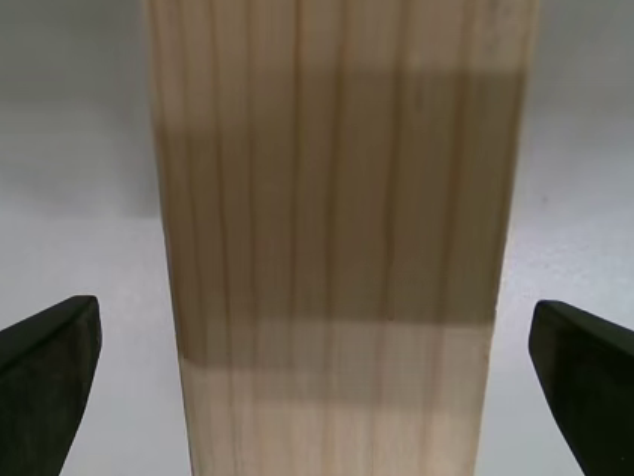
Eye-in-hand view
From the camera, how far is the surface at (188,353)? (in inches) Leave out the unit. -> 3
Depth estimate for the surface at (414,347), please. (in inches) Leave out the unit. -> 3
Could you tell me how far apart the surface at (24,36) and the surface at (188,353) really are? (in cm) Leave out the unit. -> 8
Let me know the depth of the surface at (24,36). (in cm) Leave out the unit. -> 11
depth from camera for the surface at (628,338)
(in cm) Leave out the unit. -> 9
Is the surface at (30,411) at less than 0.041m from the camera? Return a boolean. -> false
